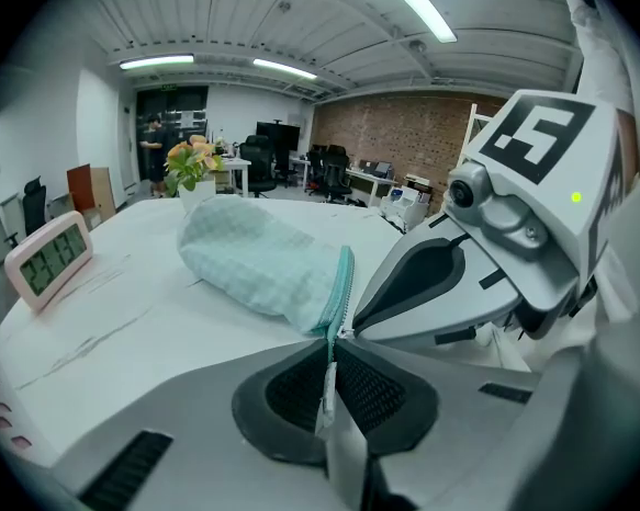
What's the distance from my viewpoint to the spot at (381, 181), in meters? Round it. -> 2.4 m or so.
How far is the spot at (441, 160) from where the picture was taken, in meters? Round it. -> That's 1.9 m.
Find the distance between the spot at (441, 273) and the camera. [meters] Round it. -> It's 0.1 m away.
What distance separates the spot at (394, 268) from the spot at (441, 160), in meters? Round it. -> I'd say 2.8 m.
Tell me: the spot at (377, 162) or the spot at (394, 268), which is nearer the camera? -> That would be the spot at (394, 268).
What depth does the camera see the spot at (231, 118) at, in meters? Round it. -> The spot at (231, 118) sits about 3.1 m away.
How far into the scene is the spot at (224, 135), counting from the camera, in meters? Round it. -> Looks like 3.2 m.
